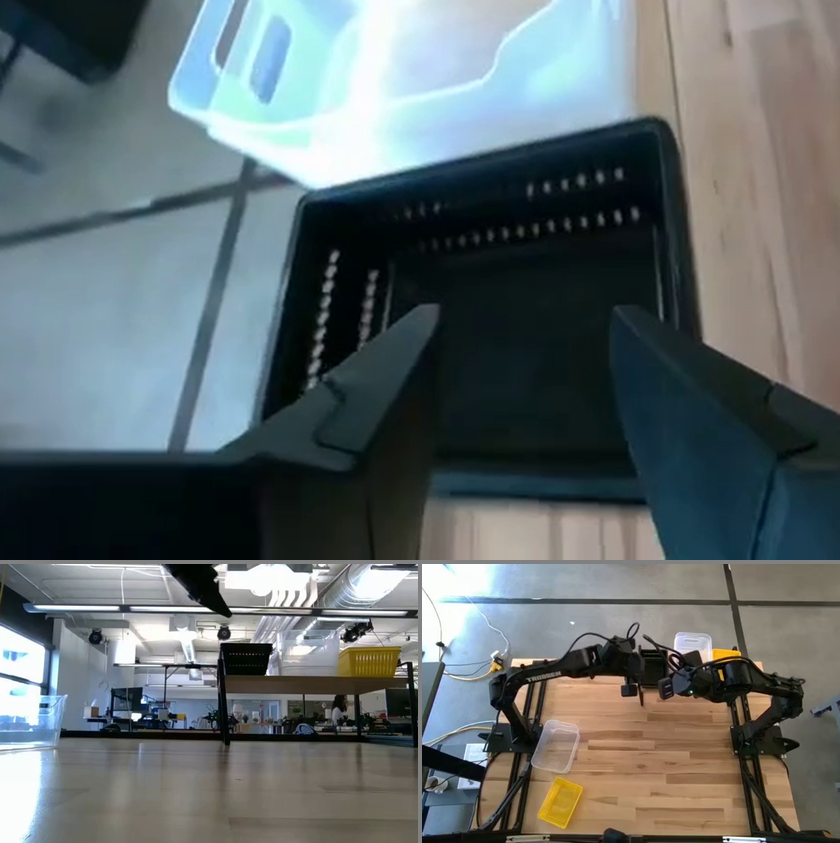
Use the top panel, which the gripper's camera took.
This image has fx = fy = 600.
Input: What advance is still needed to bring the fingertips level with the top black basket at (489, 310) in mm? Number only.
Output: 138
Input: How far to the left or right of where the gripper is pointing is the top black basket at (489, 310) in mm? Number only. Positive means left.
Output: 8
